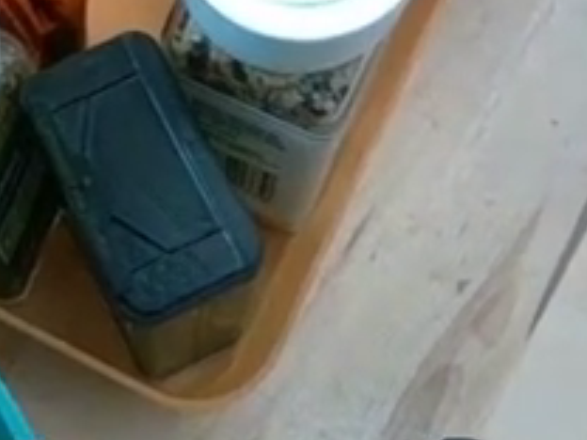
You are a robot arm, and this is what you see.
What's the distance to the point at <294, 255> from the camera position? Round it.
It's 0.25 meters away.
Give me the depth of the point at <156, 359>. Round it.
About 0.20 meters from the camera.
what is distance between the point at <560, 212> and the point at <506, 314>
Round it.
approx 0.03 meters
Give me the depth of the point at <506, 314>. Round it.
It's roughly 0.27 meters from the lens.
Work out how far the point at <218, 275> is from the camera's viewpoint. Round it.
I'd estimate 0.18 meters.
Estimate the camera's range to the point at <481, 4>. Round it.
About 0.30 meters.
